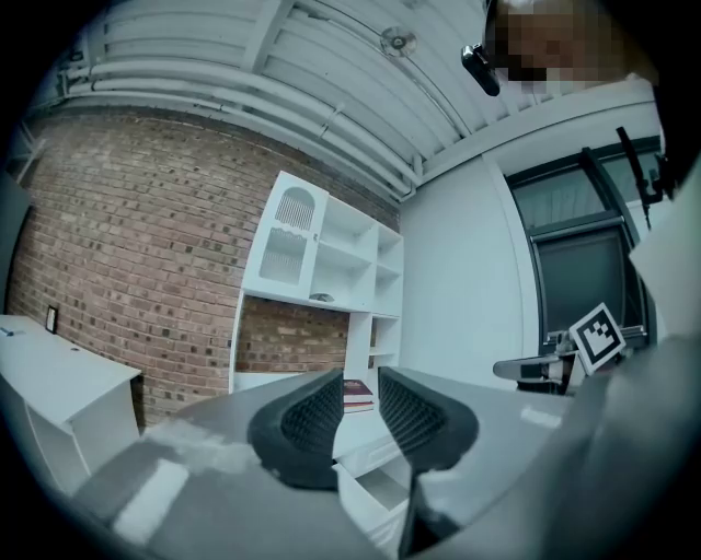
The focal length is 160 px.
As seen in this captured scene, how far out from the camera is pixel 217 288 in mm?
757

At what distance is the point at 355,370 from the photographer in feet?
3.197

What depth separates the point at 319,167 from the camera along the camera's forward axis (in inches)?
49.09

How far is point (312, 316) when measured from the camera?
107.0 centimetres

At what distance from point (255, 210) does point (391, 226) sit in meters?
1.290

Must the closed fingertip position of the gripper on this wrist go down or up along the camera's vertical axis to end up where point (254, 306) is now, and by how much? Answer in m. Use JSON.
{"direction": "down", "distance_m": 0.083}

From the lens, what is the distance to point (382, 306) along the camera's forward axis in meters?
1.254

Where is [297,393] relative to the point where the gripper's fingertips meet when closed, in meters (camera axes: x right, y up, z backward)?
(-0.037, -0.002, 0.039)

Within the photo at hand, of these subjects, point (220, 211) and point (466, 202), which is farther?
point (466, 202)

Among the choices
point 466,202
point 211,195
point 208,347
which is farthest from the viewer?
point 466,202

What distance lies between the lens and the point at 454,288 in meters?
1.150

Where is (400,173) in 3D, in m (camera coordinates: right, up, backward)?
(0.487, 1.183, -1.543)

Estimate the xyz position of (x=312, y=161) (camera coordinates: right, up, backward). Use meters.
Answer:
(-0.366, 1.063, -1.217)

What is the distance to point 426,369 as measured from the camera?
116.3 cm

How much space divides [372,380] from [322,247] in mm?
936

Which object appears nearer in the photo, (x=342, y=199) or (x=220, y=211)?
(x=220, y=211)

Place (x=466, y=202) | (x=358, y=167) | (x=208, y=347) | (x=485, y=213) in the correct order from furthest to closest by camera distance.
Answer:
1. (x=358, y=167)
2. (x=466, y=202)
3. (x=485, y=213)
4. (x=208, y=347)

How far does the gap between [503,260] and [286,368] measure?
158.2 centimetres

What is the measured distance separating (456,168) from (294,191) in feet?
5.032

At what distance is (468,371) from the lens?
915 mm

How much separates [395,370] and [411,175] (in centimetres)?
163.0

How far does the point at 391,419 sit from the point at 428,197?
6.105ft

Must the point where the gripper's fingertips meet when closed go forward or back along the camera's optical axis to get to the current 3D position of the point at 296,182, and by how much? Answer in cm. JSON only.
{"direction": "forward", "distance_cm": 66.4}

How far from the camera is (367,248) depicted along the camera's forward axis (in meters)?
1.122

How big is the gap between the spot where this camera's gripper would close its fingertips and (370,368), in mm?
1275

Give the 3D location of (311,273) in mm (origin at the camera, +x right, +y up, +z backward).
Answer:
(-207, 45, -773)
